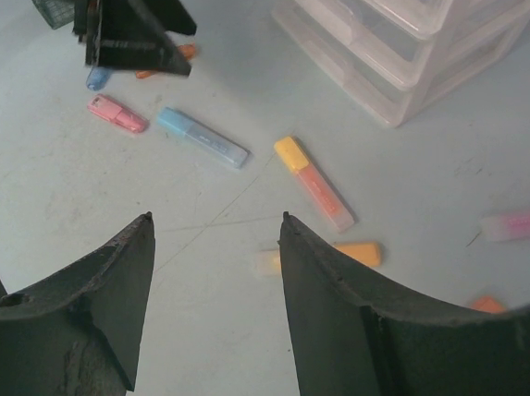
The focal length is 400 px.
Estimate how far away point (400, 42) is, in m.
0.38
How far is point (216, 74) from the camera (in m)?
0.50
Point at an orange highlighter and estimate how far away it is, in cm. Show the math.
Location: (294, 159)
Edges: (280, 140), (348, 227)
Size in pixels = √((348 − 280)² + (227 − 140)²) = 110 px
Actual size ≈ 11.5 cm
Distance = focal length × actual size / size in pixels = 400 × 11.5 / 110 = 41.8 cm
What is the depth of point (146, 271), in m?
0.13
